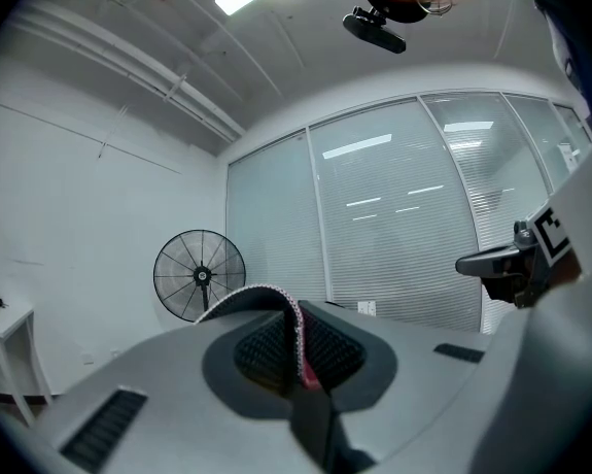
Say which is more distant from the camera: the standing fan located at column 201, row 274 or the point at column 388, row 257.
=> standing fan located at column 201, row 274
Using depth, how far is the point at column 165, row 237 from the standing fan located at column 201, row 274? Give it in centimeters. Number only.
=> 49.5
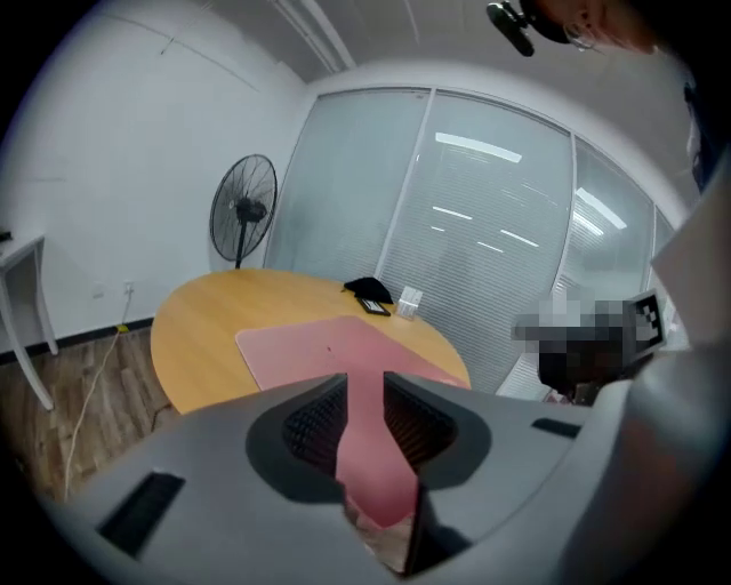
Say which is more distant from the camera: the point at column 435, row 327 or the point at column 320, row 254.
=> point at column 320, row 254
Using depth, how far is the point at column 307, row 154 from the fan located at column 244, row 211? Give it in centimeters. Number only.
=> 69.9
